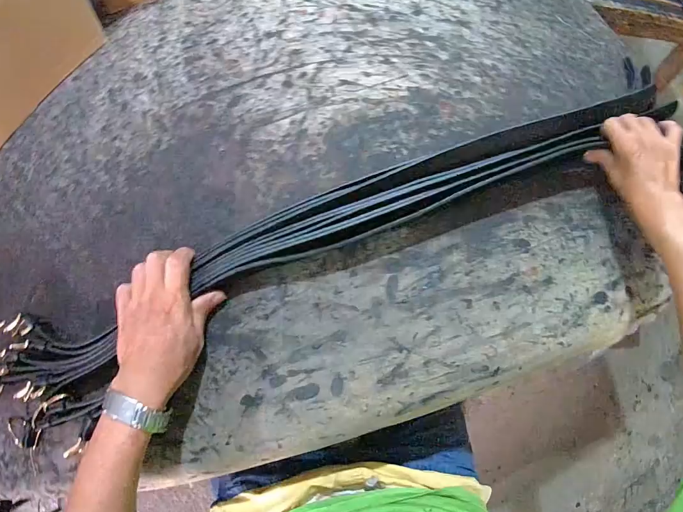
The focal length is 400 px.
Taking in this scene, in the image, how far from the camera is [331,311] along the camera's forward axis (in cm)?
38.3

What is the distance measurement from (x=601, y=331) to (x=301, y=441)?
346 mm

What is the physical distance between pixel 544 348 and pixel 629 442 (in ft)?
3.552

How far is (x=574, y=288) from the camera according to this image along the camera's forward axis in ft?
1.231

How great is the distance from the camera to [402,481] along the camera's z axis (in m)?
0.418

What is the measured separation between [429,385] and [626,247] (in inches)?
11.56

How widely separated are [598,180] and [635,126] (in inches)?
3.62

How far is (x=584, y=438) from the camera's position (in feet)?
3.219

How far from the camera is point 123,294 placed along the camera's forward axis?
0.347 meters

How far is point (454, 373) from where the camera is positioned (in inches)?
14.06

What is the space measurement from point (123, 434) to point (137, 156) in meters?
0.333

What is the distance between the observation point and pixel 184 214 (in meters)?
0.421

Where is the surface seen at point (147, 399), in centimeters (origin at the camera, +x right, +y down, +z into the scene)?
(-16.5, 11.3, 28.4)

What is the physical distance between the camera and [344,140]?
0.441m

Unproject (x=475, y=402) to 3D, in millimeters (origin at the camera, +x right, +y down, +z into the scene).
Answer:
(388, 427, 1049)

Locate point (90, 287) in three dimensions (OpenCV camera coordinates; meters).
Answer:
(-0.296, 0.029, 0.393)

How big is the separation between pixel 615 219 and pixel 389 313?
0.999ft

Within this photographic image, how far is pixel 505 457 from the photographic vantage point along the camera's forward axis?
0.993m
